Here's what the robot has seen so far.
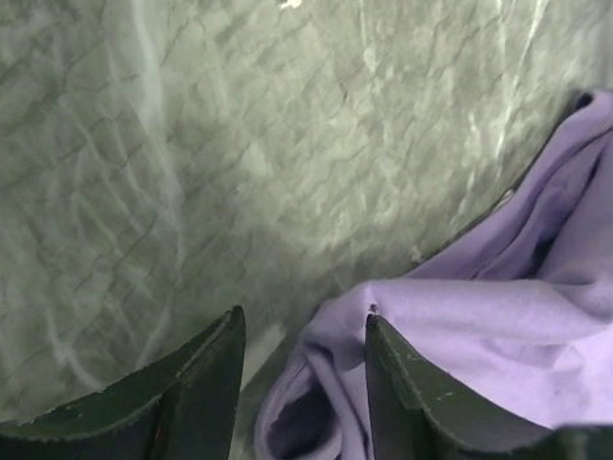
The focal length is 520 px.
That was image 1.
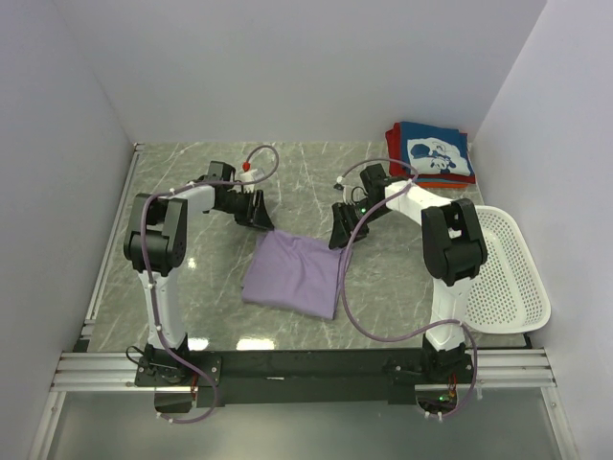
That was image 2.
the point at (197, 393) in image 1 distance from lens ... 0.10m
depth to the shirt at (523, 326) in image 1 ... 0.17m
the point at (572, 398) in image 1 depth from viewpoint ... 0.24m
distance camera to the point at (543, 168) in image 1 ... 0.24m
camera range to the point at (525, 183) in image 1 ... 0.24m
